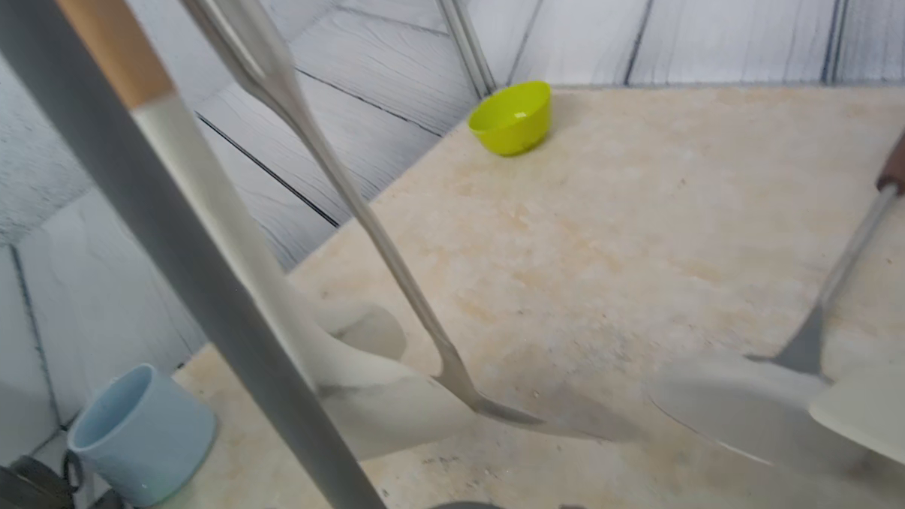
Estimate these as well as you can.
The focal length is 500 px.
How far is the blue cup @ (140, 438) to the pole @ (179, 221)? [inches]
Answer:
14.9 in
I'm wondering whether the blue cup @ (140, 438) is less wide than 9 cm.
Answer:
no
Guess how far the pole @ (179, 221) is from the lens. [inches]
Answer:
6.1 in
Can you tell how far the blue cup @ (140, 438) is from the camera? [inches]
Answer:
17.4 in
